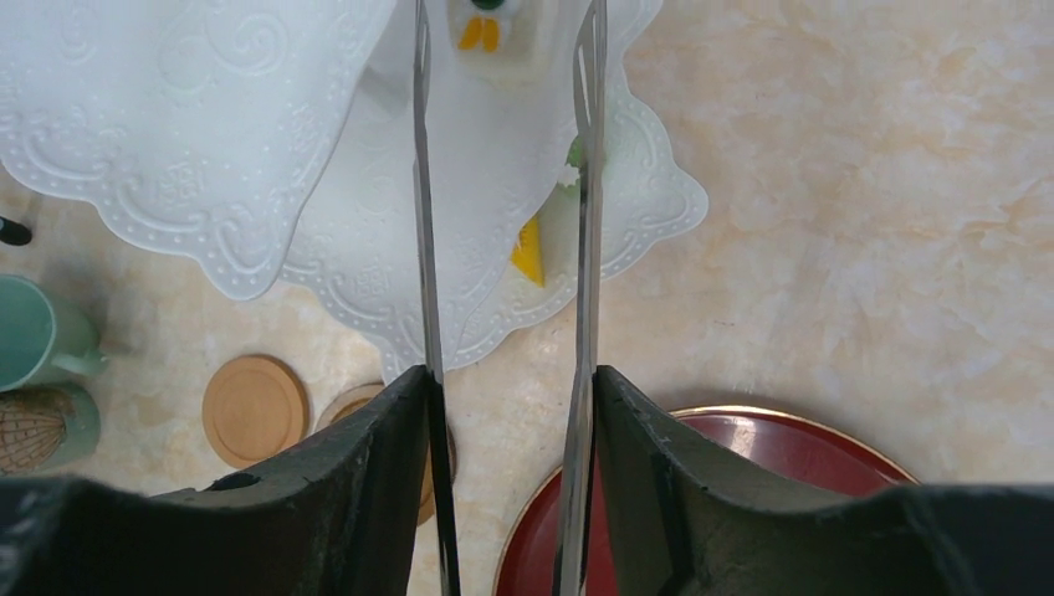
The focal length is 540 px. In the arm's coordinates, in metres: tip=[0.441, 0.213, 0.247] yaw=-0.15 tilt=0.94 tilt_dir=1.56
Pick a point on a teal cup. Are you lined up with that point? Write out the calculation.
Teal cup: at (49, 363)
Where the gripper would land if lowered vertically: (579, 351)
Gap right in the image ≈ -0.376 m
Gap up in the image ≈ -0.010 m
Image right, in the arm's axes = (cos(yaw), sin(yaw)) = (cos(-0.15), sin(-0.15)) = (0.989, -0.149)
Image up, in the arm's axes = (-sin(yaw), cos(yaw)) = (0.149, 0.989)
Move = gap right * image right + gap up * image up = -0.376 * (0.989, -0.149) + (-0.010) * (0.149, 0.989) = (-0.373, 0.046) m
Target = tip + move = (0.441, 0.213) + (-0.373, 0.046) = (0.068, 0.259) m
Distance to move = sqrt((-0.373)^2 + 0.046^2) = 0.376 m
Lined up (within 0.02 m)? 0.376 >= 0.02, so no
